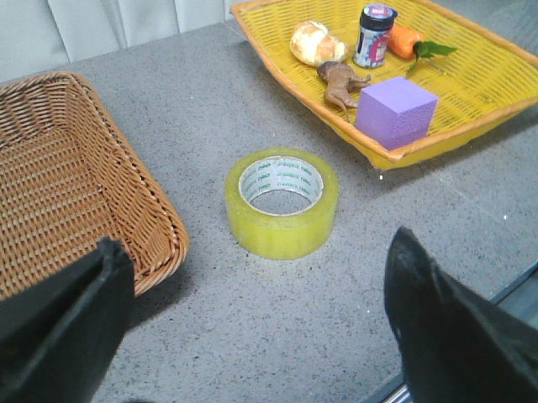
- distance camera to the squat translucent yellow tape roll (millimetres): 366
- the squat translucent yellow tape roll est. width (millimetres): 102
